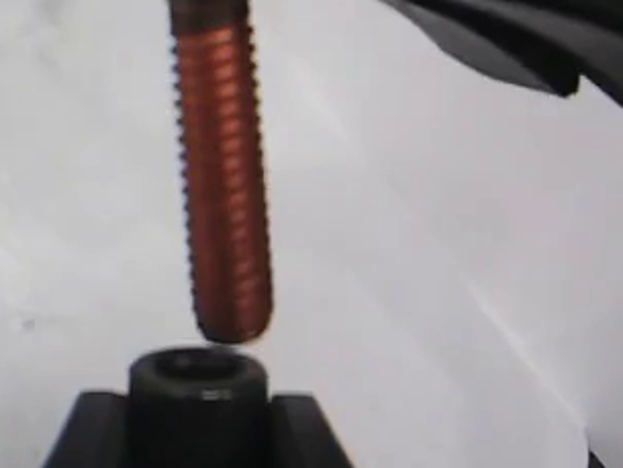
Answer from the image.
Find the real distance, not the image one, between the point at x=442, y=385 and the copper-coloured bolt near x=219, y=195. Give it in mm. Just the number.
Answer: 379
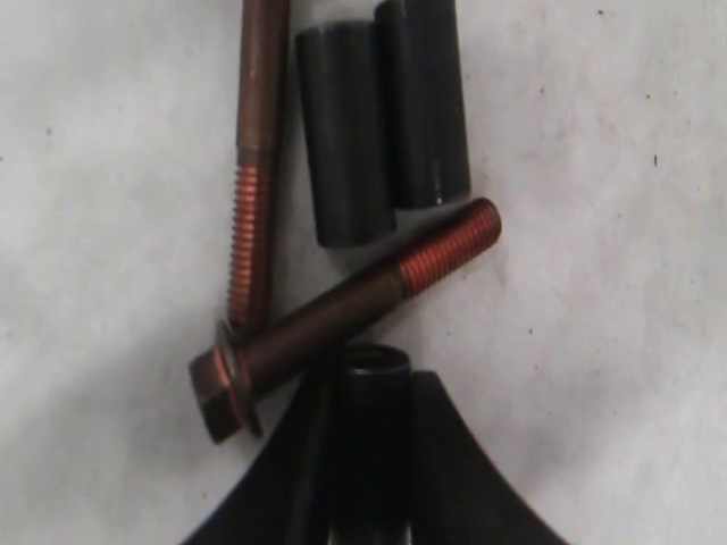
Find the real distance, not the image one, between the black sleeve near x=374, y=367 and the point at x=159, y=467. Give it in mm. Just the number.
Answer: 50
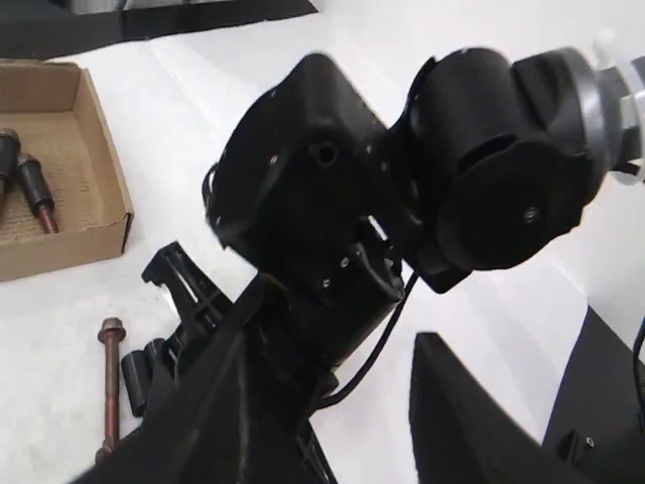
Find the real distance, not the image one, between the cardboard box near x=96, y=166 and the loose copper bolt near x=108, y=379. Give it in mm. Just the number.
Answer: 163
